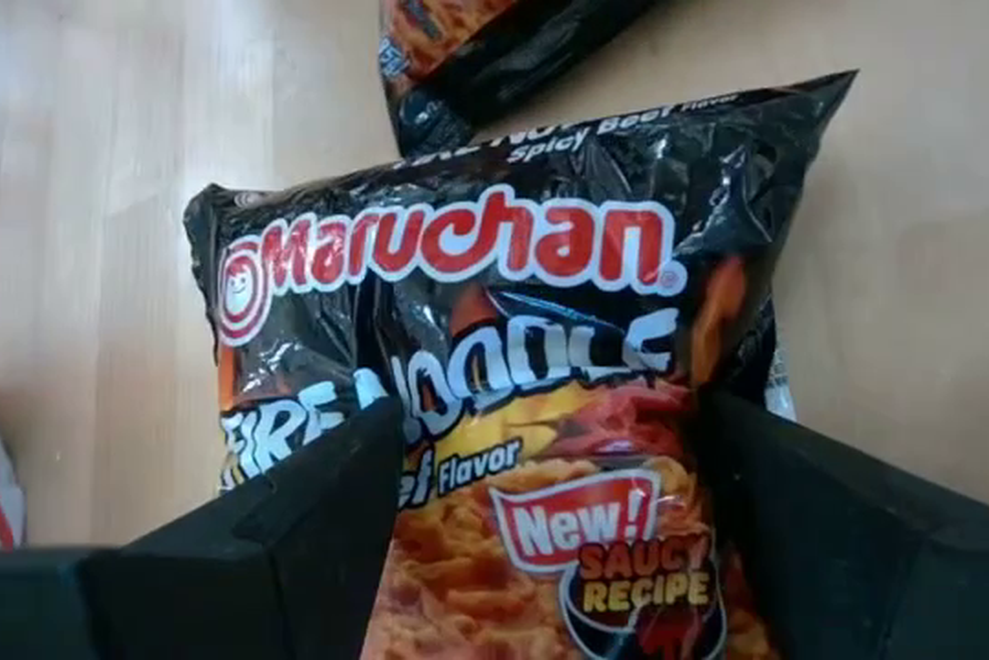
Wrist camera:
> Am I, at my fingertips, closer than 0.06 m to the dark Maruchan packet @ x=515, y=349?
Yes
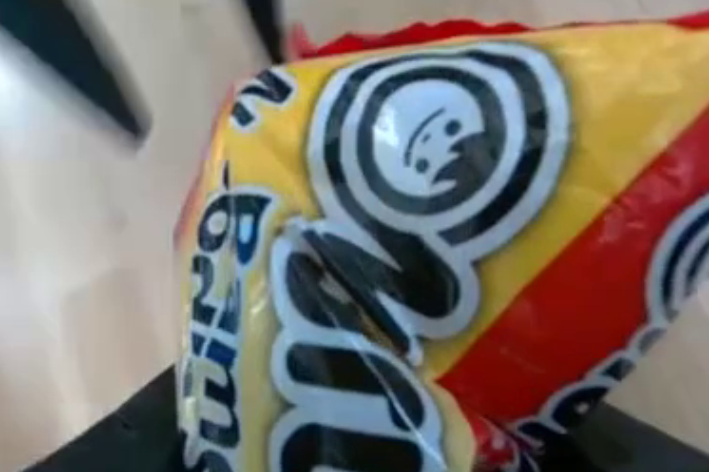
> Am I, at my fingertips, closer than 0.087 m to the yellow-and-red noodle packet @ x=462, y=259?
Yes
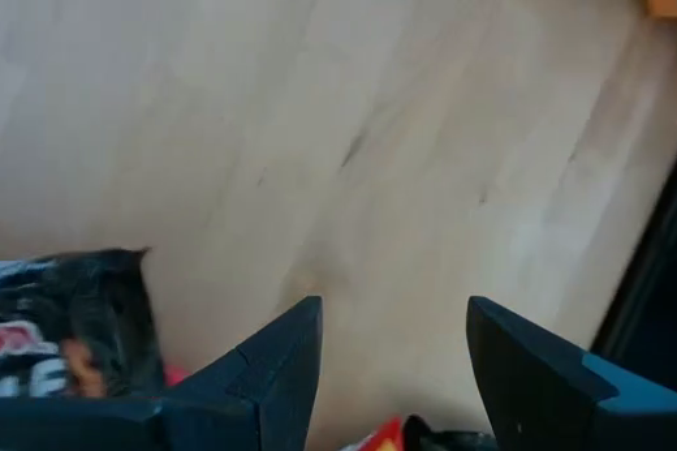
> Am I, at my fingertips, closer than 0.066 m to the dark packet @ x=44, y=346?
No
